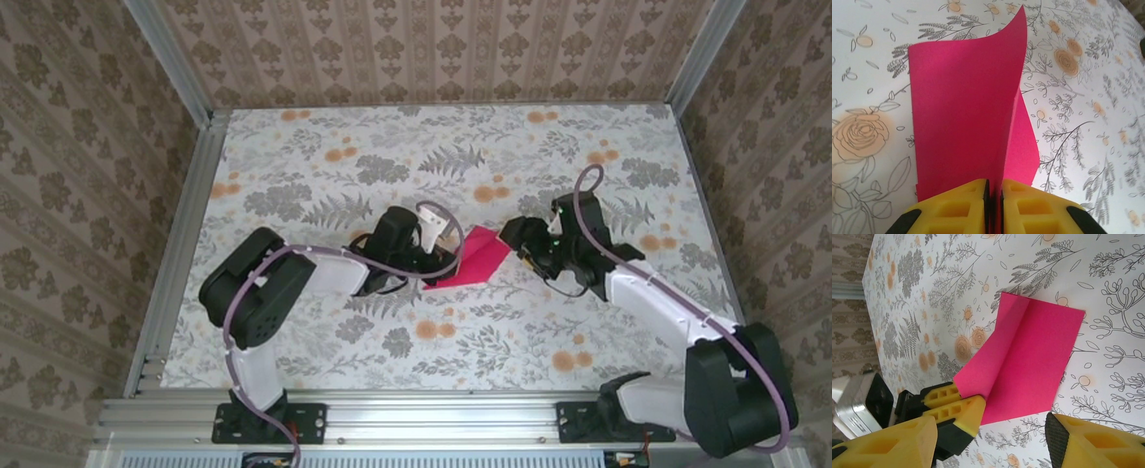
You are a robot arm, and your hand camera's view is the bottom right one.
Is the sheet at [1031, 356] small enough across to fit a 0.033 metres opening?
no
Camera-to-sheet at [1031, 356] range?
0.185 metres
